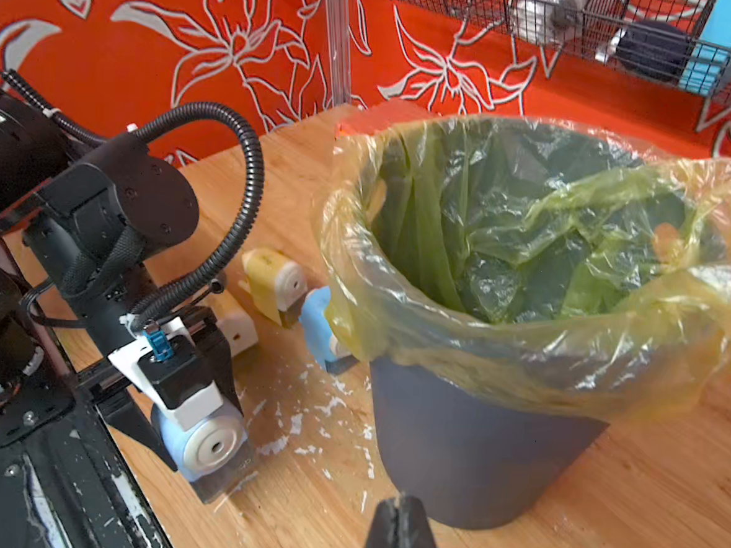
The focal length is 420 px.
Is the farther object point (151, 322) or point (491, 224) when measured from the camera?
point (491, 224)

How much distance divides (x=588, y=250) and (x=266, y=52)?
2.685 ft

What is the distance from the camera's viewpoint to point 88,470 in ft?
1.436

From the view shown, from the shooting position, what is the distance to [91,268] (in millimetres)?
295

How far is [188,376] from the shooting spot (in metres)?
0.276

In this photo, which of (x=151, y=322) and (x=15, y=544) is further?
(x=15, y=544)

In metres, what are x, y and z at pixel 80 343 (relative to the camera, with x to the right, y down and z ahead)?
(-0.349, 0.082, 0.546)

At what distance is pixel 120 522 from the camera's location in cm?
40.4

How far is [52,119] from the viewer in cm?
32.3

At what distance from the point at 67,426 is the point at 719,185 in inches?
24.39

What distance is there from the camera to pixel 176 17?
2.522 feet

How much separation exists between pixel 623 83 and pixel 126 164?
0.653 metres

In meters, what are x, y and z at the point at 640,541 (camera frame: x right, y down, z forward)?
(0.265, 0.240, 0.371)

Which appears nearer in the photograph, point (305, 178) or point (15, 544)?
point (15, 544)

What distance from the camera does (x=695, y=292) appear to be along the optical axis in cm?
17.9

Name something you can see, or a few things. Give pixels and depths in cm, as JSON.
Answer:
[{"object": "shavings", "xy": [297, 432], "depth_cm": 45.9}]

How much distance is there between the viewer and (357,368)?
51.3 cm

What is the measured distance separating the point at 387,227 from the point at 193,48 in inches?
26.89
